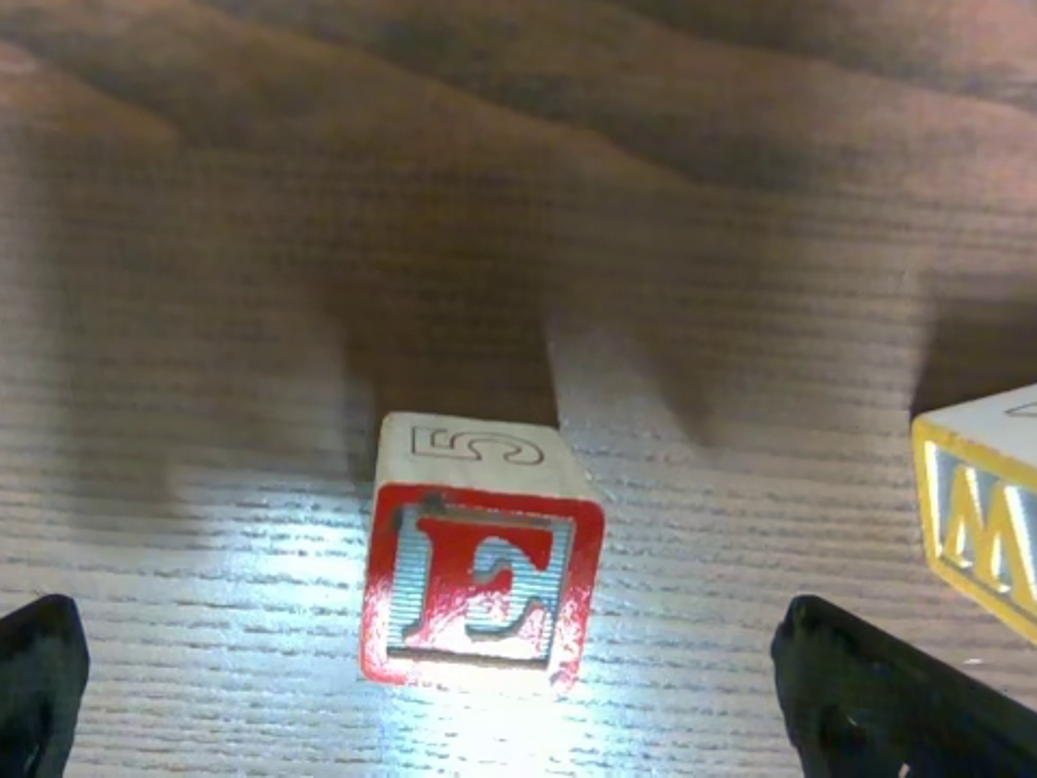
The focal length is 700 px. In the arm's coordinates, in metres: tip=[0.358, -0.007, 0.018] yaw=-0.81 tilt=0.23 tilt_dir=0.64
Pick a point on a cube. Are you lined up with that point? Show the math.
Cube: pixel (1009, 450)
Going straight down, the gripper lands at: (415, 637)
Offset right in the image ~ 0.086 m
Offset up in the image ~ 0.023 m
Image right, in the arm's axes = (cos(yaw), sin(yaw)) = (cos(-0.81), sin(-0.81)) = (0.689, -0.724)
Image up, in the arm's axes = (-sin(yaw), cos(yaw)) = (0.724, 0.689)
Move = offset right * image right + offset up * image up = 0.086 * (0.689, -0.724) + 0.023 * (0.724, 0.689) = (0.076, -0.046) m
Goal = tip + move = (0.358, -0.007) + (0.076, -0.046) = (0.434, -0.053) m
Distance to move = sqrt(0.076**2 + (-0.046)**2) = 0.089 m
Lined up (within 0.02 m)? 0.089 >= 0.02, so no
